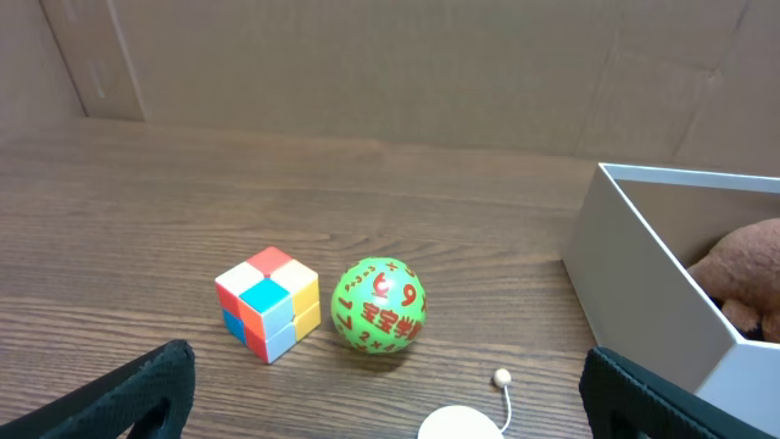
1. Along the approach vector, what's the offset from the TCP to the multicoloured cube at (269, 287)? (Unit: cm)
14.4 centimeters.
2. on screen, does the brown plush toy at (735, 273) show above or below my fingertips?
Above.
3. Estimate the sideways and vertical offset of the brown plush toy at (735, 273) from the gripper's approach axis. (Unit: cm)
26.7 centimeters right / 9.8 centimeters down.
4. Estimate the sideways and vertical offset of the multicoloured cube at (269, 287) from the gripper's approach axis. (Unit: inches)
3.1 inches left / 3.2 inches down.
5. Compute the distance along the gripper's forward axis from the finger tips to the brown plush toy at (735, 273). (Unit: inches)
7.3 inches.
